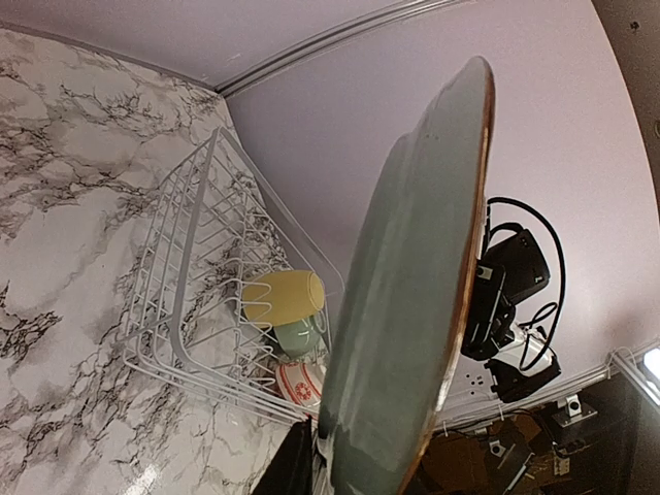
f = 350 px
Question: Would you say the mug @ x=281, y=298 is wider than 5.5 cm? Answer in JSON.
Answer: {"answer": true}

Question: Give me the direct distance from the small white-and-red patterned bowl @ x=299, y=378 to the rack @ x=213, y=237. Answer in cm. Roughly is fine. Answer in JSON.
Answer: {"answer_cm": 25}

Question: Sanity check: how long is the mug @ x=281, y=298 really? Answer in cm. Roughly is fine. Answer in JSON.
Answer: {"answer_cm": 12}

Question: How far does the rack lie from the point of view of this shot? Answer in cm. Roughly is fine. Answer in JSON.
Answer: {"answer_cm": 52}

